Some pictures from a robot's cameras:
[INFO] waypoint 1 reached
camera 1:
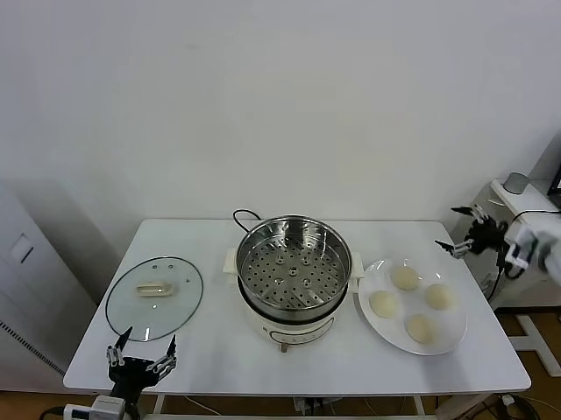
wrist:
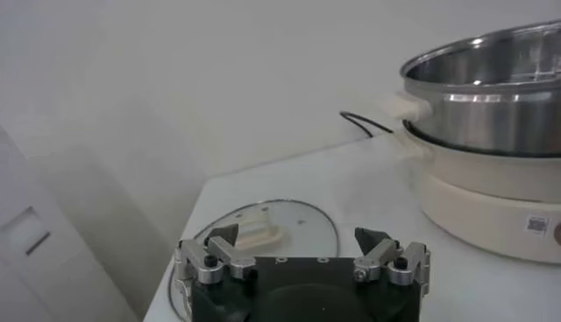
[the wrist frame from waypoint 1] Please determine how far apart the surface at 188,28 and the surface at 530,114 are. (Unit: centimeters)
62 centimeters.

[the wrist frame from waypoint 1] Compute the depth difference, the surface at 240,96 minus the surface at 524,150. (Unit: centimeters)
42 centimeters.

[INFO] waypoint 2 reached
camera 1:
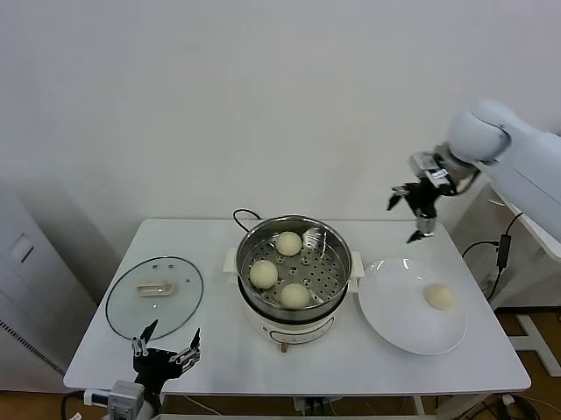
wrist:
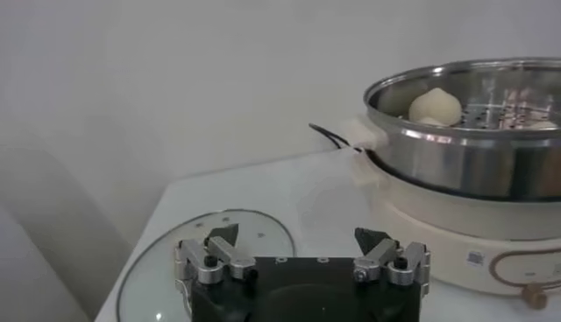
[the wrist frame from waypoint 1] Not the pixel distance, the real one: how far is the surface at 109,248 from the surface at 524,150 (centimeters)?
103 centimeters.

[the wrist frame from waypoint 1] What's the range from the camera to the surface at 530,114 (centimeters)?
26 centimeters.

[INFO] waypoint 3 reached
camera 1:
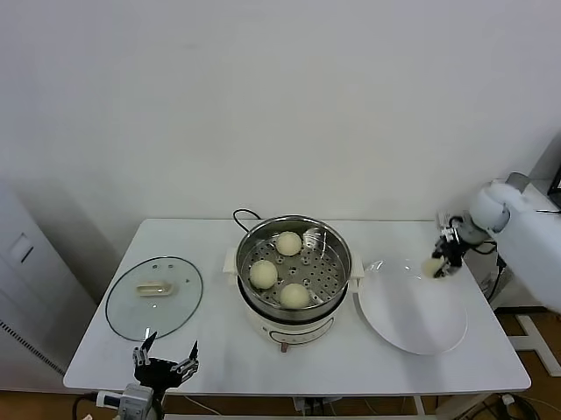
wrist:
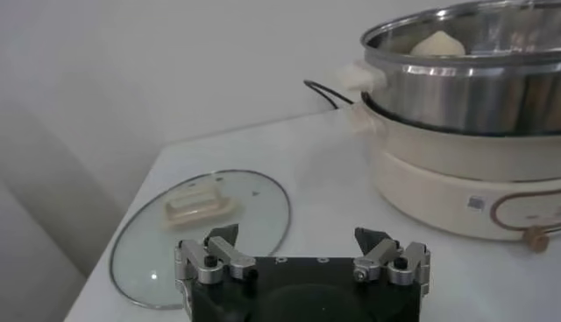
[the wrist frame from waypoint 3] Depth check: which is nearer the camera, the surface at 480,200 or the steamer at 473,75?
The steamer at 473,75.

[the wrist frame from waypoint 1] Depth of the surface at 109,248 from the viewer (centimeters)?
90 centimeters.

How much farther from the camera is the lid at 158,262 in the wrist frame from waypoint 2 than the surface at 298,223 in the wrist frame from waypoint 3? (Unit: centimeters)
6 centimeters.

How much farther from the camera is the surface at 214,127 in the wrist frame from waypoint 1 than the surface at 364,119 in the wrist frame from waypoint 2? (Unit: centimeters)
35 centimeters.

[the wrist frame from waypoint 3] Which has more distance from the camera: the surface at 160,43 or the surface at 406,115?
The surface at 160,43.

